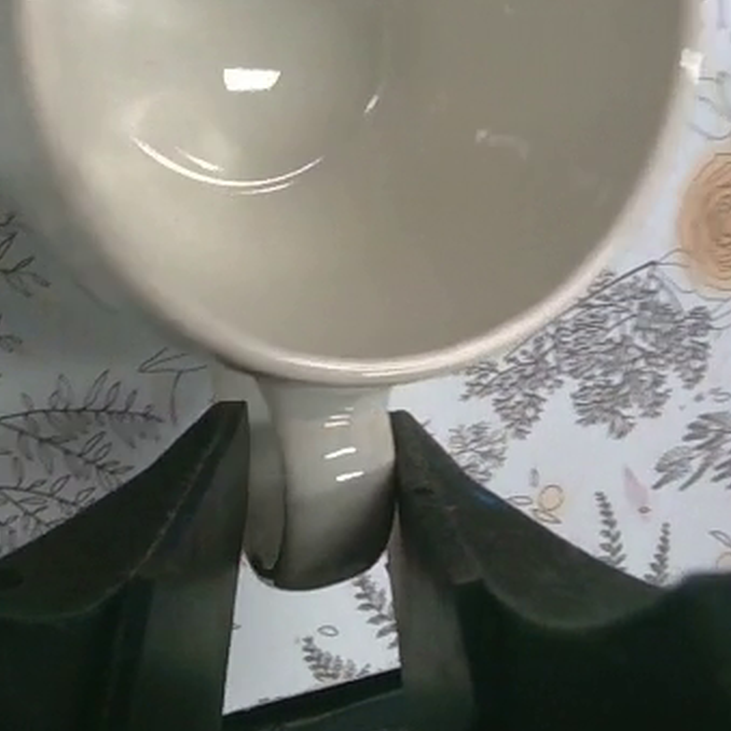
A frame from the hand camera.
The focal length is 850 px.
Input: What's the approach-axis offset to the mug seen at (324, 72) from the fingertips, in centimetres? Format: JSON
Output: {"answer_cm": 5.7}
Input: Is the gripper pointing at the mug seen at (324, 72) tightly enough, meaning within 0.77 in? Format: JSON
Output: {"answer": false}
